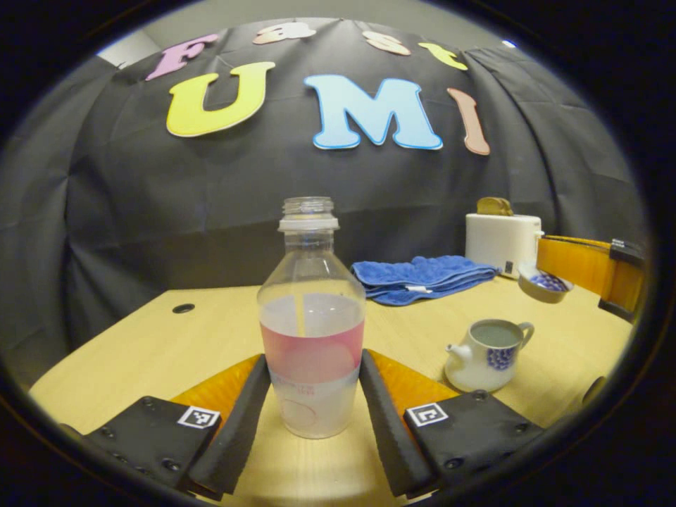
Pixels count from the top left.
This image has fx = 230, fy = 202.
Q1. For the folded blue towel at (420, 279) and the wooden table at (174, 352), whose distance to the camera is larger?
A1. The folded blue towel

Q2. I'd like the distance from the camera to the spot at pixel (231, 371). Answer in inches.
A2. Approx. 4 inches

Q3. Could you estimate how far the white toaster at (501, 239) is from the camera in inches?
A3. Approx. 18 inches

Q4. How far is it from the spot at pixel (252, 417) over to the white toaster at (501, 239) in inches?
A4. Approx. 23 inches

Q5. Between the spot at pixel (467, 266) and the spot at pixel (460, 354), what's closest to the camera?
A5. The spot at pixel (460, 354)

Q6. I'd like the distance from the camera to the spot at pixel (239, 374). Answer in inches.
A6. Approx. 4 inches

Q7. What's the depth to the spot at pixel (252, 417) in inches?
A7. Approx. 3 inches

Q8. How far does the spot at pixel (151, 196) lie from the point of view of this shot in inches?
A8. Approx. 17 inches

